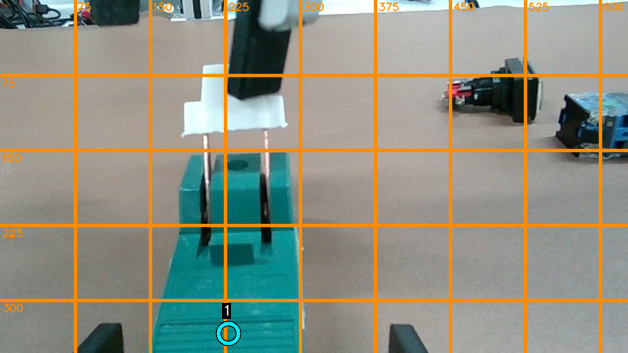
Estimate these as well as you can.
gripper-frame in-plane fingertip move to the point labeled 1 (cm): left by 0 / up by 2
